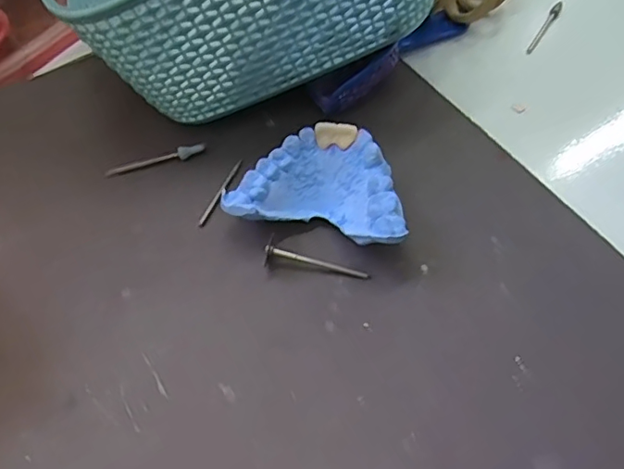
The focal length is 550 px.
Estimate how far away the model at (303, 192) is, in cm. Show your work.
Opposite edges: (223, 195), (406, 236)
Actual size: about 8.2 cm
Apparent size = sqrt((406 - 223)^2 + (236 - 195)^2) = 188 px
Depth = focal length * actual size / apparent size = 550 * 8.2 / 188 = 24.0 cm
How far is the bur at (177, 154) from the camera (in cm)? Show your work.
Opposite edges: (107, 171), (205, 149)
Actual size: about 5.0 cm
Apparent size = sqrt((205 - 107)^2 + (171 - 149)^2) = 100 px
Depth = focal length * actual size / apparent size = 550 * 5.0 / 100 = 27.5 cm
